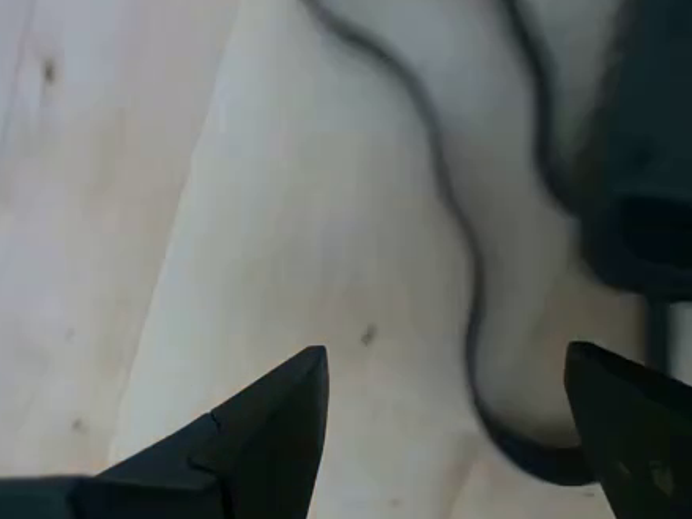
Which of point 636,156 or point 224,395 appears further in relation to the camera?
point 224,395

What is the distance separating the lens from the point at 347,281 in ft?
0.401

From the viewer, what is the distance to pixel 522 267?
0.115 m

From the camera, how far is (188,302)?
128 millimetres

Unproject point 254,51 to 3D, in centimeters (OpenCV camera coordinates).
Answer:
(-2.1, -4.7, 12.0)

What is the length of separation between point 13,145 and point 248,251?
61 millimetres

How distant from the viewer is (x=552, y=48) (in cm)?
10.8

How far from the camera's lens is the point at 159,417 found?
132 millimetres

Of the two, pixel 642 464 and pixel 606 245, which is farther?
pixel 606 245

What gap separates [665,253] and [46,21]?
0.491 feet

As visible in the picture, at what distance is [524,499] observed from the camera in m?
0.122

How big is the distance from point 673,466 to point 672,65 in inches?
3.25

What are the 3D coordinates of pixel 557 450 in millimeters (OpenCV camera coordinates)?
(52, 47, 120)

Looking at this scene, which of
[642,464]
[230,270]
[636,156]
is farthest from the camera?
[230,270]

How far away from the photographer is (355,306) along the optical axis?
0.122 m

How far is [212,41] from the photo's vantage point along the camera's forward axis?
12.1cm

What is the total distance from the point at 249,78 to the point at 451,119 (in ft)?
0.155
